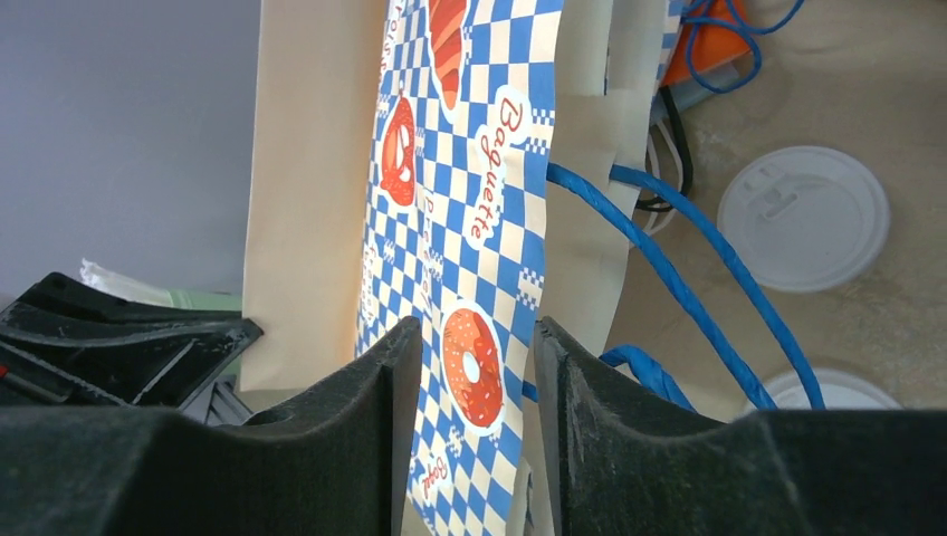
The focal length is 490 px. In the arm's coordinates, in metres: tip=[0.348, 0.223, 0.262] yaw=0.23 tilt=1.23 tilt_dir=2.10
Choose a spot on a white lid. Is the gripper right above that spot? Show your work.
White lid: at (803, 217)
Spot straight below the gripper: (500, 328)
Gap right in the picture ≈ 0.071 m
Gap up in the picture ≈ 0.078 m
Picture right, in the arm's axes = (cos(yaw), sin(yaw)) = (cos(0.23), sin(0.23)) = (0.974, 0.228)
Picture up, in the arm's axes = (-sin(yaw), cos(yaw)) = (-0.228, 0.974)
Move = gap right × picture right + gap up × picture up = 0.071 × (0.974, 0.228) + 0.078 × (-0.228, 0.974) = (0.051, 0.092) m
New position = tip + move = (0.348, 0.223) + (0.051, 0.092) = (0.399, 0.315) m
Distance to move = √(0.051² + 0.092²) = 0.105 m
Lined up (within 0.02 m)? 0.105 ≥ 0.02, so no
